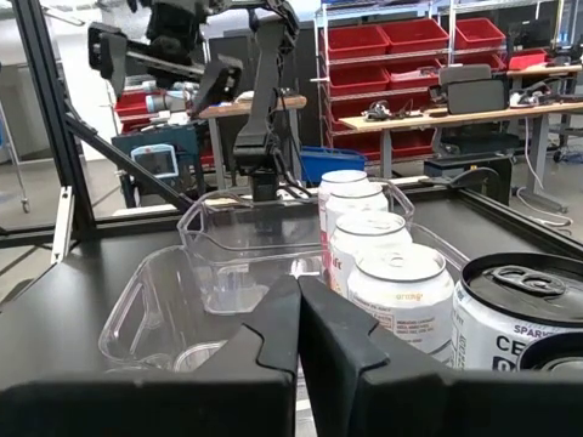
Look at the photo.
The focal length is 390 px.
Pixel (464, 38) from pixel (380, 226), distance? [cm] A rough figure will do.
They're about 357 centimeters apart.
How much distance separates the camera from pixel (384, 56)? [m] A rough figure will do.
It's roughly 3.21 meters from the lens.
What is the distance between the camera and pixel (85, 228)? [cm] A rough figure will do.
The depth is 74 centimeters.
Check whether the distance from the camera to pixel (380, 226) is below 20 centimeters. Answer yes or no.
no
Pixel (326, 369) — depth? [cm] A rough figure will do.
It's about 8 centimeters away.
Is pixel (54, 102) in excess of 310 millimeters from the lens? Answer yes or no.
yes
